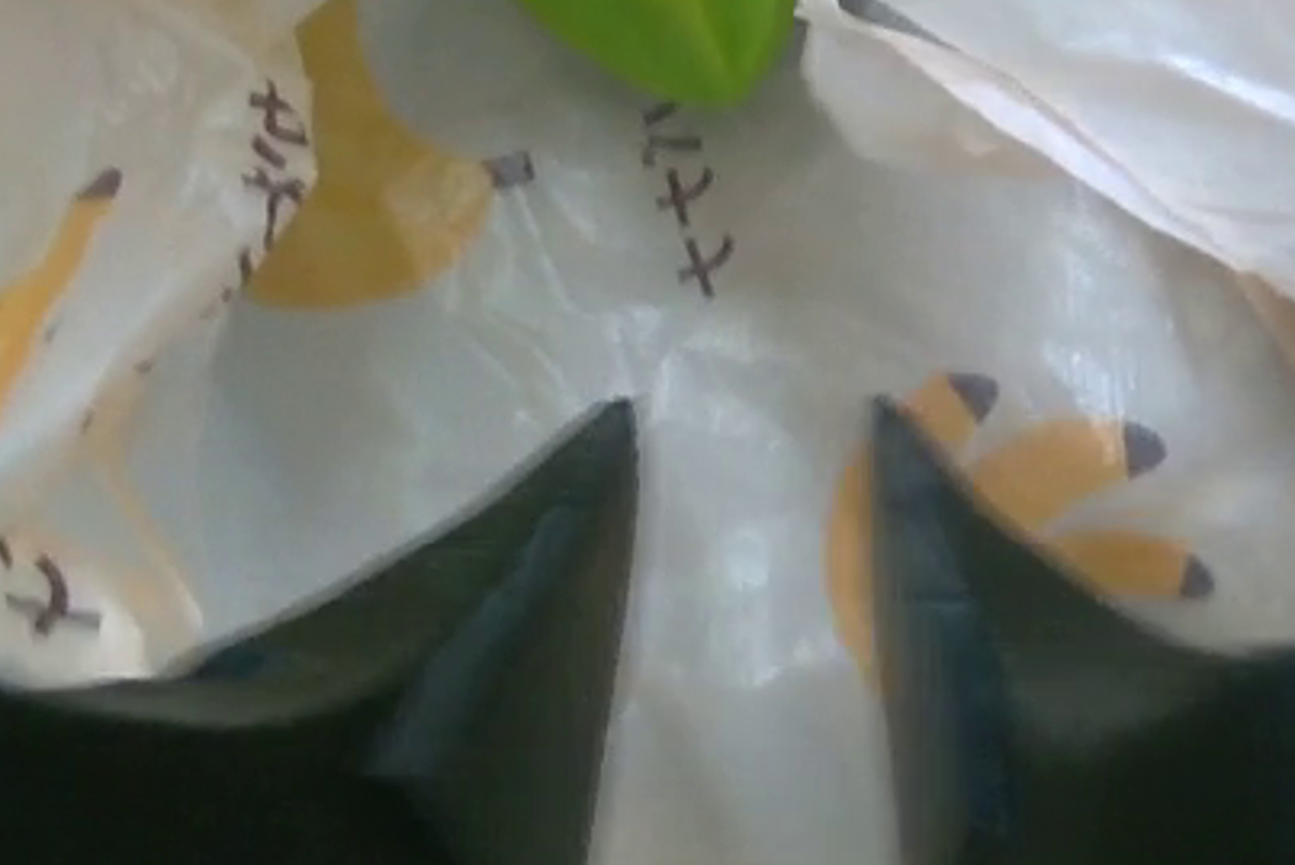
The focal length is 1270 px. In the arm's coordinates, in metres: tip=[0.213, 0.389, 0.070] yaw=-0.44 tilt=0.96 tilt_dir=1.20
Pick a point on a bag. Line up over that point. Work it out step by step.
Bag: pixel (708, 291)
Going straight down, the gripper lands at: (800, 422)
Offset right in the image ≈ -0.015 m
Offset up in the image ≈ 0.020 m
Image right, in the arm's axes = (cos(yaw), sin(yaw)) = (cos(-0.44), sin(-0.44)) = (0.905, -0.426)
Image up, in the arm's axes = (-sin(yaw), cos(yaw)) = (0.426, 0.905)
Move = offset right × image right + offset up × image up = -0.015 × (0.905, -0.426) + 0.020 × (0.426, 0.905) = (-0.005, 0.024) m
Target = tip + move = (0.213, 0.389) + (-0.005, 0.024) = (0.208, 0.413) m
Length of the move = √((-0.005)² + 0.024²) = 0.025 m
Already lined up (within 0.02 m)? 0.025 ≥ 0.02, so no
